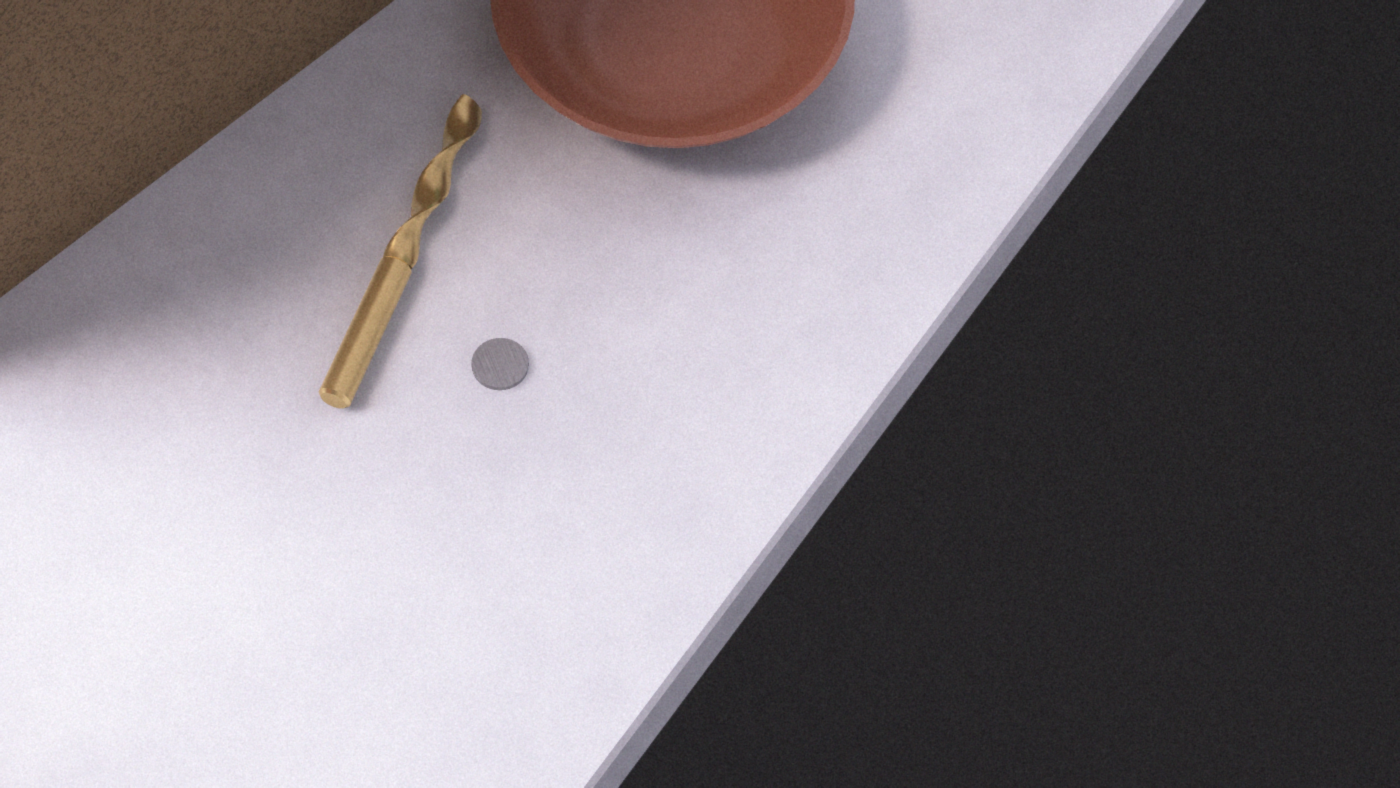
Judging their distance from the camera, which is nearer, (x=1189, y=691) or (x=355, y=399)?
(x=355, y=399)

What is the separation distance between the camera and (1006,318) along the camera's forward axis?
2223mm

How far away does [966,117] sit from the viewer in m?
1.24

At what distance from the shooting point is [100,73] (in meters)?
1.15

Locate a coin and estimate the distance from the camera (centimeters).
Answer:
(500, 364), 119.0 centimeters

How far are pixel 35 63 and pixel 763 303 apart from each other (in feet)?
0.81

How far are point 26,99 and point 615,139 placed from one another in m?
0.19

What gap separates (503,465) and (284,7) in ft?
0.55

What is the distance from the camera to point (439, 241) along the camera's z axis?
1.21 m

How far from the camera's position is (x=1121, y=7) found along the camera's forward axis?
1262mm

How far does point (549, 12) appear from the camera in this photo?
4.091 feet

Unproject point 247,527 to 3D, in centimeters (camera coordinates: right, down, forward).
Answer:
(-14.1, 4.2, 116.4)

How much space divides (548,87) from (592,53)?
31 millimetres

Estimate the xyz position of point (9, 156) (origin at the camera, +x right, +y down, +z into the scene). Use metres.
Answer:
(-0.212, -0.073, 1.147)

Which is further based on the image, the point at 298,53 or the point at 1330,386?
the point at 1330,386

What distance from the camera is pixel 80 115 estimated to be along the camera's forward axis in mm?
1162

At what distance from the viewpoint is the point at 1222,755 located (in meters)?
2.09

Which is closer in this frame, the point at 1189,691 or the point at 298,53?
the point at 298,53
